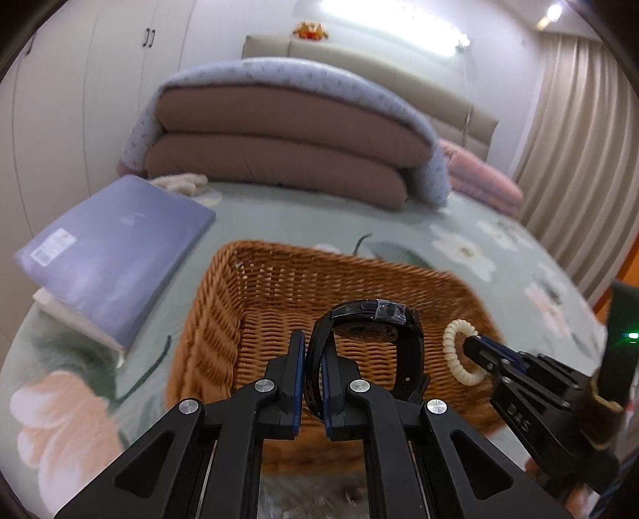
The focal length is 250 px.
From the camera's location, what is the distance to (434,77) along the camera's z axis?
3.955ft

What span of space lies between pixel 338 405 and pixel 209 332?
118 mm

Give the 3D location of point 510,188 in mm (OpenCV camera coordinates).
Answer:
(1116, -485, 1012)

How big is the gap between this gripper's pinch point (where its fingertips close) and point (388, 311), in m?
0.046

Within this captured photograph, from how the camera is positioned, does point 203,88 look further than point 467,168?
No

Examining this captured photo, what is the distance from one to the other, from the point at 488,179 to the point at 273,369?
4.593 ft

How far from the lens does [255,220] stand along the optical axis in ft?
1.266

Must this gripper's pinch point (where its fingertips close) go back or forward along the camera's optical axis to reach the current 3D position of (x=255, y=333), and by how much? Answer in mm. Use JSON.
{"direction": "forward", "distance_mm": 87}

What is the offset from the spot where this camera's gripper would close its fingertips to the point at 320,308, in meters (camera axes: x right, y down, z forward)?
(0.007, 0.002, 0.123)

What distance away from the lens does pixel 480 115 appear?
1.243 meters

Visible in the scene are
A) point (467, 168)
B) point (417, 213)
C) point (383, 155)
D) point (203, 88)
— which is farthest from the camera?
point (467, 168)

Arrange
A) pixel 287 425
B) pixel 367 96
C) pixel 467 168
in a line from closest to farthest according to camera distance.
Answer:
pixel 287 425 → pixel 367 96 → pixel 467 168

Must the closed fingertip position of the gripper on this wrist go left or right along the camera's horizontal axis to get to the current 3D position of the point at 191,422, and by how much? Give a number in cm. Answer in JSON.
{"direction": "left", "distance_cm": 3.5}

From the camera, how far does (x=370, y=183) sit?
51.7 cm

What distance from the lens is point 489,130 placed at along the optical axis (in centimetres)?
130.8

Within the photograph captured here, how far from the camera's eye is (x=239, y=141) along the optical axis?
0.433 metres

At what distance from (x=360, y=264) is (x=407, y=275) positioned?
0.057 metres

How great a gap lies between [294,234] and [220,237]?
112mm

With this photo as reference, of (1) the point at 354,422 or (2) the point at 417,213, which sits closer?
(1) the point at 354,422

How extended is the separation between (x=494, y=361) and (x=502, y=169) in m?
2.410

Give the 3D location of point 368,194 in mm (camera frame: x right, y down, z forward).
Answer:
(123, -179, 531)

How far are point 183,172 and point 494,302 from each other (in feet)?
2.187

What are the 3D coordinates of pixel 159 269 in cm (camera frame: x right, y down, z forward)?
(-17.2, -0.4, 23.6)

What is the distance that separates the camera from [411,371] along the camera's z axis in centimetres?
11.7

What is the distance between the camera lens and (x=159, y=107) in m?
0.346

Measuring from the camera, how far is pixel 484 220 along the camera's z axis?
2.679ft

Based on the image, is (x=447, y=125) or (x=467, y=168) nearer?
(x=467, y=168)
